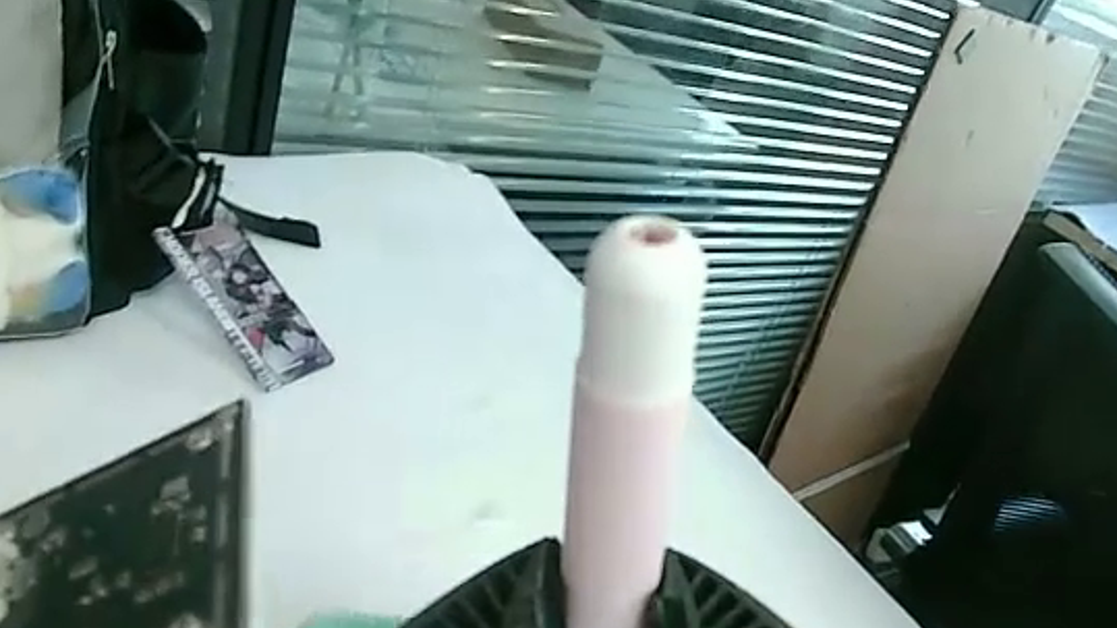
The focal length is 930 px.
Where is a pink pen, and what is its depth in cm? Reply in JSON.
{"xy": [647, 264], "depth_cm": 11.3}
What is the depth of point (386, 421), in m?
0.490
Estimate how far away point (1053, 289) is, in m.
0.528
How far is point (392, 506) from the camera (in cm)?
45.0
